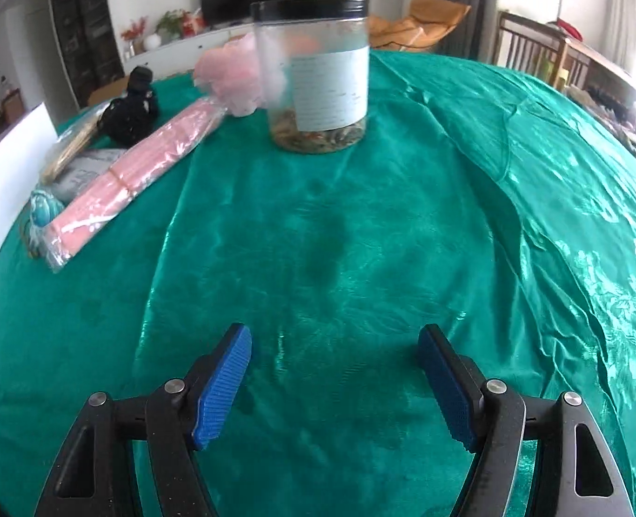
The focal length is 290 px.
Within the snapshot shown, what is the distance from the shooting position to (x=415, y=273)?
0.462 ft

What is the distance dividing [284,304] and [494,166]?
0.196m

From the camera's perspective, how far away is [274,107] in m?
0.194

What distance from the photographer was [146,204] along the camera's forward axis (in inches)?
7.52

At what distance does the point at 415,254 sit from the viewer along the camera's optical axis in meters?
0.148

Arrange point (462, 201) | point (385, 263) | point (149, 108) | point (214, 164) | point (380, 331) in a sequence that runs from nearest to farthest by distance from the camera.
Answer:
1. point (380, 331)
2. point (385, 263)
3. point (462, 201)
4. point (214, 164)
5. point (149, 108)

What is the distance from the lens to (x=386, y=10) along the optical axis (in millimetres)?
1871

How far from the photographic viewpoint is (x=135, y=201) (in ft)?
0.639

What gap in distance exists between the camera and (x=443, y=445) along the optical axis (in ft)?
0.292

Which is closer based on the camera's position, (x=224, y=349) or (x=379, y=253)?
(x=224, y=349)

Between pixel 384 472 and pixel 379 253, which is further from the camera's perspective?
pixel 379 253

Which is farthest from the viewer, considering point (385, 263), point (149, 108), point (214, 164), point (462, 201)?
point (149, 108)

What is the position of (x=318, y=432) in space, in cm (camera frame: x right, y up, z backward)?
(0.0, -6.8, -9.9)

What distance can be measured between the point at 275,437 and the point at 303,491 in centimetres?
2.5

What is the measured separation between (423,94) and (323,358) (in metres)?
0.314

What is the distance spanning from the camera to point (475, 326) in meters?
0.119

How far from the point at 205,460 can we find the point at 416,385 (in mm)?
95

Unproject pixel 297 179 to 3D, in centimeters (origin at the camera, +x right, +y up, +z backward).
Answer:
(-1.4, 5.4, -19.3)

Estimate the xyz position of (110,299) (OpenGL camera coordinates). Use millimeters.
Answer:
(-126, -26, -141)

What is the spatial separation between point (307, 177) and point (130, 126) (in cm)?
20.9

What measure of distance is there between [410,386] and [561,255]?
134mm

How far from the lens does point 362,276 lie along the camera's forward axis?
14.2 cm

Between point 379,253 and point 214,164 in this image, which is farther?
point 214,164
